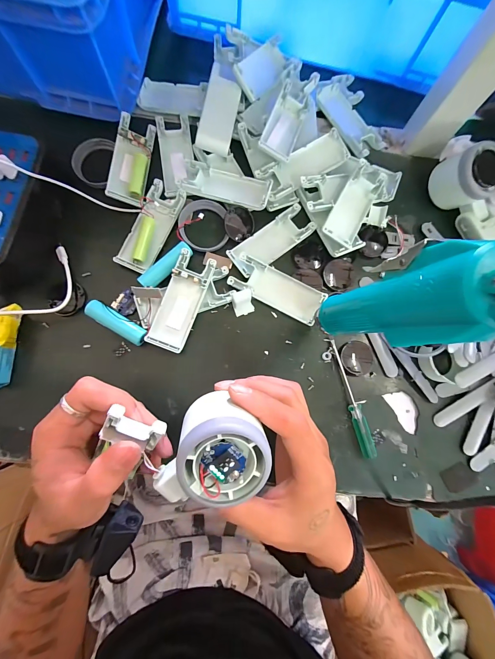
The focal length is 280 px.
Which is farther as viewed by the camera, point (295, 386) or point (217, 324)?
point (217, 324)

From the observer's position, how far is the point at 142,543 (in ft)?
1.40

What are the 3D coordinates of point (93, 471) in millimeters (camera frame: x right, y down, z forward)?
(-100, 92, 183)

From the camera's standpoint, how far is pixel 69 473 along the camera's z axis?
0.20 meters

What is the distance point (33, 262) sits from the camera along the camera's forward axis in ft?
1.00

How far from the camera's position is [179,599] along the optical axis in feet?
1.24

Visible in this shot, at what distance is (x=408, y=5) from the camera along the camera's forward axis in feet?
1.01

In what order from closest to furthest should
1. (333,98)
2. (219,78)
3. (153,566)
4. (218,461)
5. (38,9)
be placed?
1. (218,461)
2. (38,9)
3. (219,78)
4. (333,98)
5. (153,566)

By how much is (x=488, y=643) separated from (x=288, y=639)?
0.57m

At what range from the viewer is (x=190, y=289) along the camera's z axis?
0.31m

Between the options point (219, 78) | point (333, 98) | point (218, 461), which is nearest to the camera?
point (218, 461)

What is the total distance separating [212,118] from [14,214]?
230mm

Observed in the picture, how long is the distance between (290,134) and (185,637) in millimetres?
605

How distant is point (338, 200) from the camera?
321 millimetres

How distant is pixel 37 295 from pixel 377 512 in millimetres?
911

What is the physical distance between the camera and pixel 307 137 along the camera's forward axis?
0.34 m

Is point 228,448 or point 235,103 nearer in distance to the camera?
point 228,448

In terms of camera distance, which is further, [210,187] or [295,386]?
[210,187]

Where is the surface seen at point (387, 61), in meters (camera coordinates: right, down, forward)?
(0.176, -0.337, 0.356)

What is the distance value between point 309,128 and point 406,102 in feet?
0.53

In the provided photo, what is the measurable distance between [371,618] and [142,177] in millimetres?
501

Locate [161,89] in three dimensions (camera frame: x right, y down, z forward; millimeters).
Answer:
(-106, -296, 348)

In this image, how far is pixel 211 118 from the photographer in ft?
1.06
